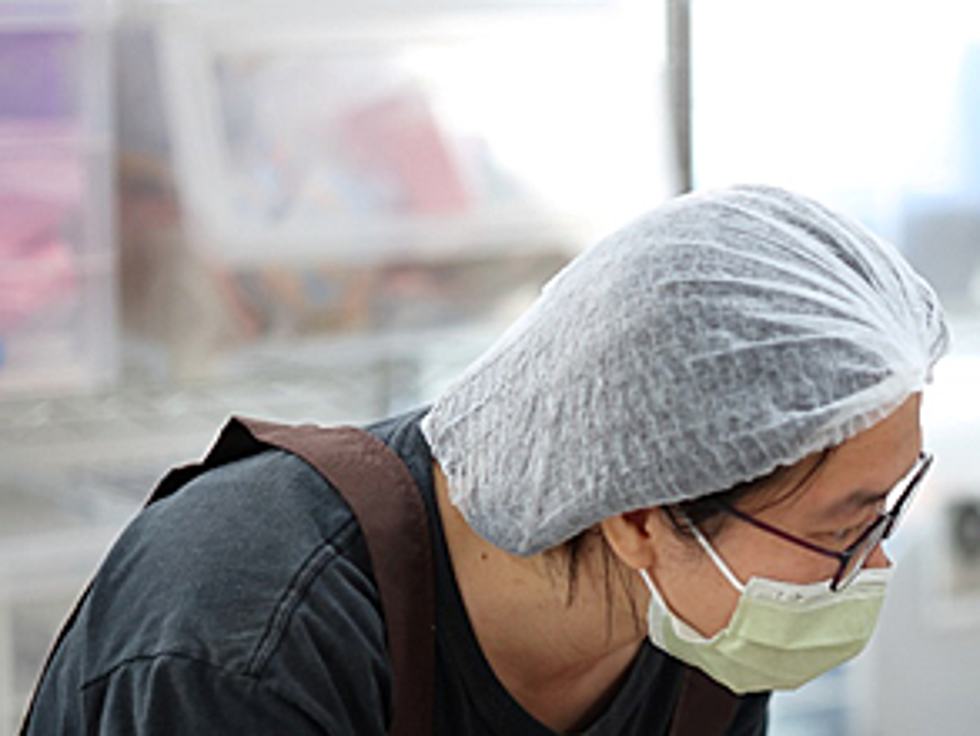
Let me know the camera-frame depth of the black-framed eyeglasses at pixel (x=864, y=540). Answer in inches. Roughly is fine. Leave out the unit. 75
